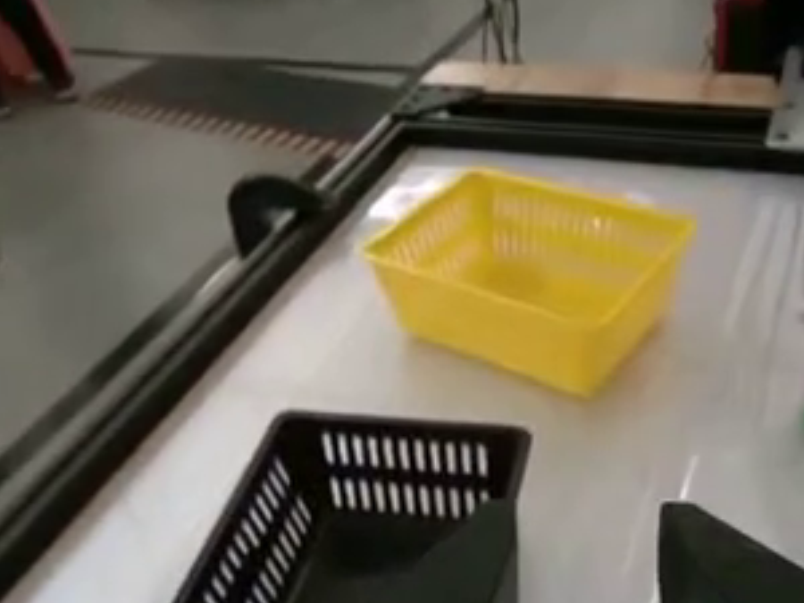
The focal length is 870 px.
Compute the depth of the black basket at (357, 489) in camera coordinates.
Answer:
38.4 cm
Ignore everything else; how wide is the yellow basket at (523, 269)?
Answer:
15.4 cm
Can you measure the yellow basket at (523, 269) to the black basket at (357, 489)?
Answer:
20.5 cm
